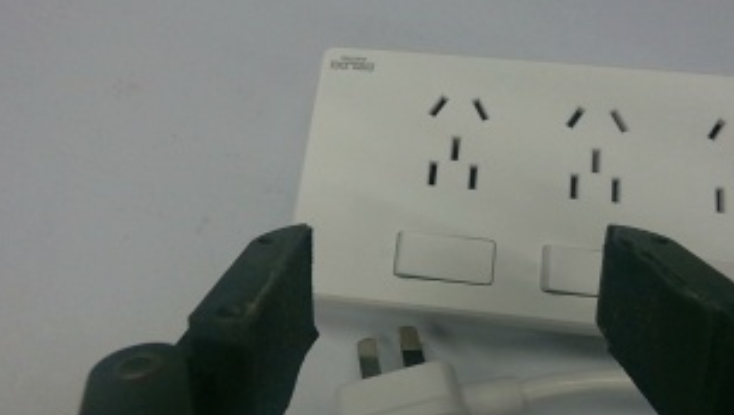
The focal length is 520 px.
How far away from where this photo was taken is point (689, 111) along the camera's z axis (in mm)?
158

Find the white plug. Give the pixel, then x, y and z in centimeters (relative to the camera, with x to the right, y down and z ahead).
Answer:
[401, 404], at (1.0, 5.3, 13.7)

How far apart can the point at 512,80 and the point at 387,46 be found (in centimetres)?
5.9

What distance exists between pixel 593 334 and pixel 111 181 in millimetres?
182

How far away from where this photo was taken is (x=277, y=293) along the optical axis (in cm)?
7.9

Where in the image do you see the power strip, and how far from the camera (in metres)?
(622,183), 0.155 metres

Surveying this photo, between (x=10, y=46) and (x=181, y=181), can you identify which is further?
(x=10, y=46)

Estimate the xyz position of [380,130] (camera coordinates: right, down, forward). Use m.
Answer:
(0.005, -0.025, 0.172)

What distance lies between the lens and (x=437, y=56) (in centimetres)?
17.7

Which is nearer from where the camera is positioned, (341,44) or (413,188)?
(413,188)

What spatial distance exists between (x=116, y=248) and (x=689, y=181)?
0.20m

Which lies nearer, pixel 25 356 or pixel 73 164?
pixel 25 356

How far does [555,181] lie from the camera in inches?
6.24

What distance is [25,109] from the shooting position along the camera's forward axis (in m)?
0.22

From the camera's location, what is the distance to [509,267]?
153mm

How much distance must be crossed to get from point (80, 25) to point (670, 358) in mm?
249

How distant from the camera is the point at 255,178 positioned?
200mm

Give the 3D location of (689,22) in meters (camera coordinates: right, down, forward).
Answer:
(0.125, -0.072, 0.194)

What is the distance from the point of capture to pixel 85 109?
22.0cm
